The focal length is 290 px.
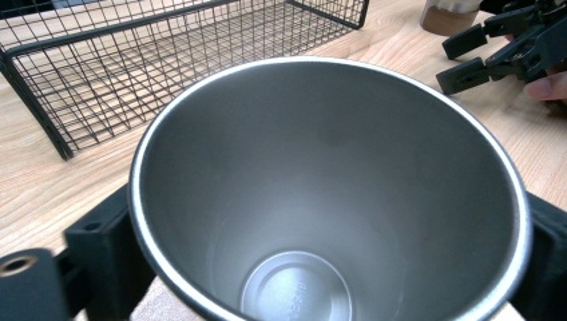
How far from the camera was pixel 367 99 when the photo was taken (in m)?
0.09

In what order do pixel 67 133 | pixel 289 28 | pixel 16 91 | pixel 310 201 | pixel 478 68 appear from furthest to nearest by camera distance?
pixel 289 28 > pixel 478 68 > pixel 67 133 > pixel 16 91 > pixel 310 201

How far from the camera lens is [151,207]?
5.8 centimetres

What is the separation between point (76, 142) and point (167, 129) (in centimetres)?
20.4

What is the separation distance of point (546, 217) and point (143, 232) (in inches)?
3.25

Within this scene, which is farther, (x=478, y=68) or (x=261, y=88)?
(x=478, y=68)

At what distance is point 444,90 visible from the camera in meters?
0.28

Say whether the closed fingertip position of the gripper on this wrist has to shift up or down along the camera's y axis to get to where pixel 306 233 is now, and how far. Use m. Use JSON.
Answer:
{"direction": "down", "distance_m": 0.029}

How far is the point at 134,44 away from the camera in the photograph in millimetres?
341

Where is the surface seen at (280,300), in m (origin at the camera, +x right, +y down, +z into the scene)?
(-0.001, 0.067, 0.137)

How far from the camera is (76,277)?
61 mm

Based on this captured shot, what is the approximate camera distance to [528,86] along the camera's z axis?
0.835 ft

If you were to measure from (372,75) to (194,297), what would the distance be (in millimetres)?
74

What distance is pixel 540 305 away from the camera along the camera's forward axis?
60 millimetres

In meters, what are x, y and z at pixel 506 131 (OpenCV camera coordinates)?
(0.197, -0.025, 0.252)

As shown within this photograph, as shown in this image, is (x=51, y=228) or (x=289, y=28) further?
(x=289, y=28)

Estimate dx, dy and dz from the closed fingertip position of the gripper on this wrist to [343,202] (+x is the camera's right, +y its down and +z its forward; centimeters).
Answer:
(1.5, 1.1, 0.8)

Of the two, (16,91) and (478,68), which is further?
(478,68)

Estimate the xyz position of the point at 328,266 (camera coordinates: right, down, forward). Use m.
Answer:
(0.023, 0.053, 0.144)

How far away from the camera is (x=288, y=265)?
0.489ft

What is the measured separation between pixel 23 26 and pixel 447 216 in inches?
19.74

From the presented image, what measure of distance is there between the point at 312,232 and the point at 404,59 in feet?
0.91

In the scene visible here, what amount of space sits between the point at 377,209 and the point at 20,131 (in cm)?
27.6

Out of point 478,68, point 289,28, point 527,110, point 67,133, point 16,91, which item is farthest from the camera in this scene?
point 289,28

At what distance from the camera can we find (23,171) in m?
0.20

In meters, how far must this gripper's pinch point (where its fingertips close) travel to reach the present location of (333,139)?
0.02

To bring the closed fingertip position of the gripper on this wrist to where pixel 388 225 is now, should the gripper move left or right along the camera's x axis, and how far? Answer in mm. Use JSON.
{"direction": "right", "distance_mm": 27}
